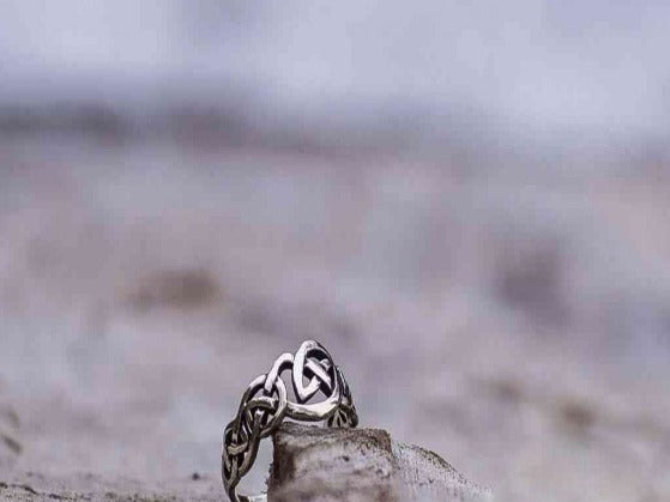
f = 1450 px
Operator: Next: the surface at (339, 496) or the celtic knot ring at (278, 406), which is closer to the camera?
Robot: The surface at (339, 496)
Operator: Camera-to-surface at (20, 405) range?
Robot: 0.240 m
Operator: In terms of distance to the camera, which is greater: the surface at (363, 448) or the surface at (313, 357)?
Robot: The surface at (313, 357)
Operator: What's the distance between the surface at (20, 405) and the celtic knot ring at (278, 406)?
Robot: 0.079 m
